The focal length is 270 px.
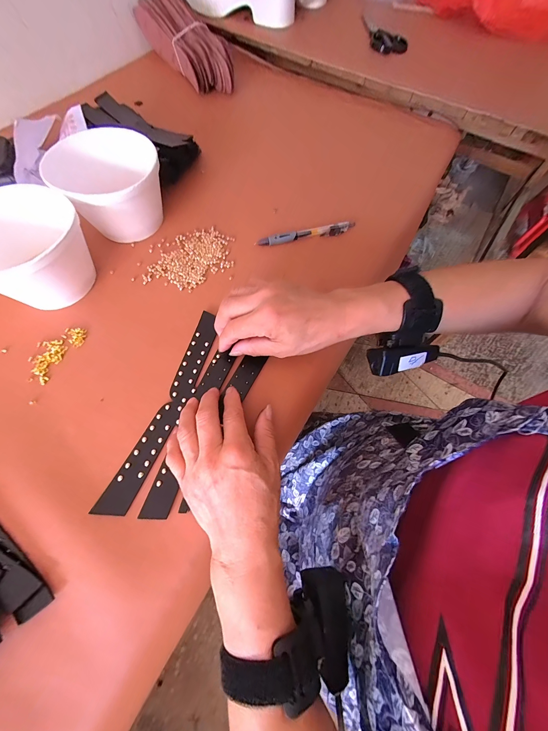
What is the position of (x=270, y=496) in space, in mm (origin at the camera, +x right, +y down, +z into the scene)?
(-2, 102, 211)

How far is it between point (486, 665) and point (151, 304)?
0.39 meters

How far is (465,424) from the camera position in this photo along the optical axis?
0.696ft

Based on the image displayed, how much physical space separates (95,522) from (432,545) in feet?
0.86

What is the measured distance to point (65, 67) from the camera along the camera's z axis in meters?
0.49

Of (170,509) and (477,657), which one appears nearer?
(477,657)

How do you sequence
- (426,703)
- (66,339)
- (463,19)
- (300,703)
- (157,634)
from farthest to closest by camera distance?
(463,19) → (66,339) → (157,634) → (300,703) → (426,703)

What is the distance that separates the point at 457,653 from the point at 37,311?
1.537 feet

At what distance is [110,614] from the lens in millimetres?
208

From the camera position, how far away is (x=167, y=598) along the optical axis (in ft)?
0.70

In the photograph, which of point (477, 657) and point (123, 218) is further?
point (123, 218)

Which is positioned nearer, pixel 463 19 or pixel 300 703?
pixel 300 703

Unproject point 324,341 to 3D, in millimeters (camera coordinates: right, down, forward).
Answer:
(48, -23, 257)

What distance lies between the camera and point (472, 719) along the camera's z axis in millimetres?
124

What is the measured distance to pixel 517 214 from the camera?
1152 mm

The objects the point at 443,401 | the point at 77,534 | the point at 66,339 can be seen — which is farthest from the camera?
the point at 443,401

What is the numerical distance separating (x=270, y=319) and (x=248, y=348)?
0.171 feet

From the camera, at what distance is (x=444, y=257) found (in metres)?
1.25

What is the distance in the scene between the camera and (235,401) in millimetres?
255

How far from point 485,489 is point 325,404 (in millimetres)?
889

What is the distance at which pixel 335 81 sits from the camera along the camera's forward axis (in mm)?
484

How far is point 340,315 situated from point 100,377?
25.8 cm

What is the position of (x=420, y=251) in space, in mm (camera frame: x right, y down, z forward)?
(656, -512, 1212)
